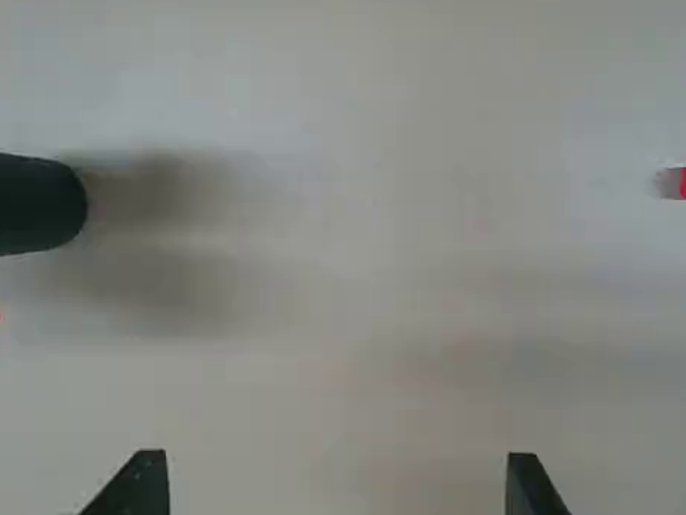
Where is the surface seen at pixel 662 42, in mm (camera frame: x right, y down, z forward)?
(329, -222, 583)

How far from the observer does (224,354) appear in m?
0.634

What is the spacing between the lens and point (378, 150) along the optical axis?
607 millimetres

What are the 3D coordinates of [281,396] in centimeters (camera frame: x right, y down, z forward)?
(-6.6, 15.2, 63.4)

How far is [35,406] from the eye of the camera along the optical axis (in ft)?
2.130

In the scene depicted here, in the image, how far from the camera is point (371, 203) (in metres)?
0.612

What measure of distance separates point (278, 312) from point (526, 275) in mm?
268

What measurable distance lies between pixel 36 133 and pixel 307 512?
50.3 centimetres

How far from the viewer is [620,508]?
0.626 m

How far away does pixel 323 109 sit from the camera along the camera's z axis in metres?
0.606

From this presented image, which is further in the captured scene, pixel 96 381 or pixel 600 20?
pixel 96 381

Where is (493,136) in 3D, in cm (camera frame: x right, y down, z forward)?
(15.7, -12.6, 60.0)

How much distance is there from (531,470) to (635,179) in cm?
55.9

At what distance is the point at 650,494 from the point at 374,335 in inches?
14.23

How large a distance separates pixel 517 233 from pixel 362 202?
6.60 inches

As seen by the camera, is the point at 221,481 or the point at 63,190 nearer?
the point at 63,190

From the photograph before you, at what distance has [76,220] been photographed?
23.77 inches

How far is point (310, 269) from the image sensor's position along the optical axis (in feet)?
2.038

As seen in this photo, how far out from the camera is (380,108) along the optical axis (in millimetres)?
603

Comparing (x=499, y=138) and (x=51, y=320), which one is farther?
(x=51, y=320)

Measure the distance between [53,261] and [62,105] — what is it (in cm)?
16.5
